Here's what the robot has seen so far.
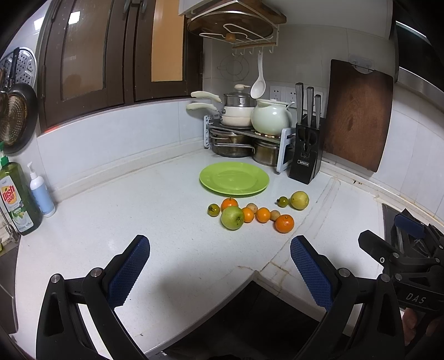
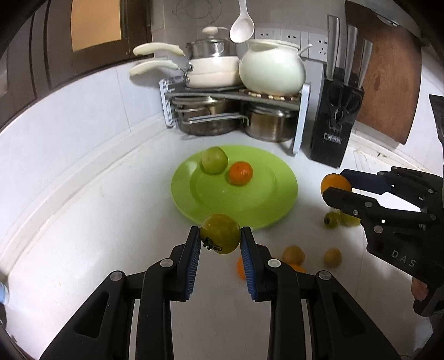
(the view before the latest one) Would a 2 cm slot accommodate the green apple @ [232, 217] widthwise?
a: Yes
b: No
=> b
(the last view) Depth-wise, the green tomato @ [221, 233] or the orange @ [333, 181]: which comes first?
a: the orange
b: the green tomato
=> b
